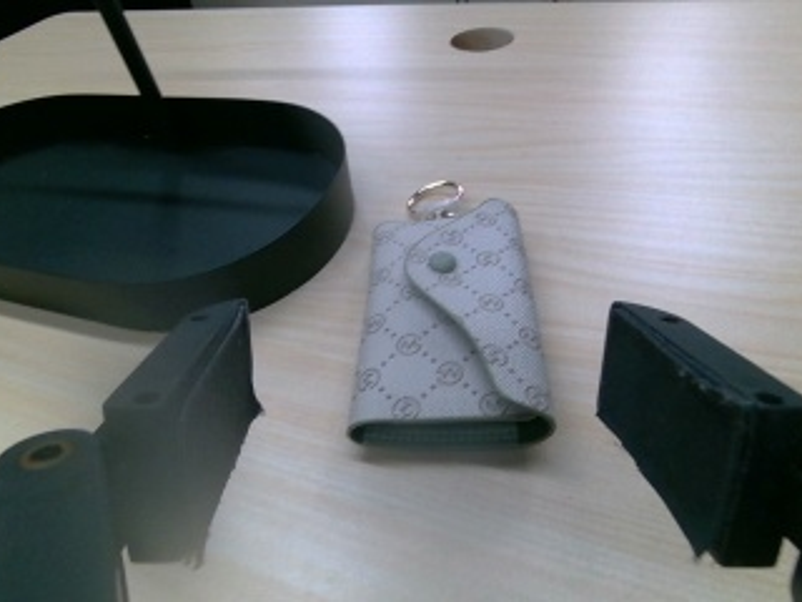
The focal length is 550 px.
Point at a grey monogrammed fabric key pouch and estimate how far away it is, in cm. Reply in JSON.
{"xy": [449, 367], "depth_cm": 17.7}
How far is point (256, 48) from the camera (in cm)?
46.3
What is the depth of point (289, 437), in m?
0.19
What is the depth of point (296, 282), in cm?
24.2
